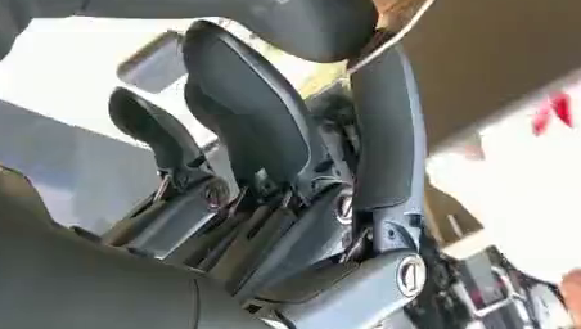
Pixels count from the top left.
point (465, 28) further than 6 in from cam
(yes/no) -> Yes
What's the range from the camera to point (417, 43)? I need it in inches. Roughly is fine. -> 12 in
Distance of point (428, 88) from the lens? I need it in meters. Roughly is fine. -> 0.29 m
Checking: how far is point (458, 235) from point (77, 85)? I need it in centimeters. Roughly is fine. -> 213 cm
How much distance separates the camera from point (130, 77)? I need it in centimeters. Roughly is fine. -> 54 cm
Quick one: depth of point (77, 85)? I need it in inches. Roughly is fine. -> 21 in
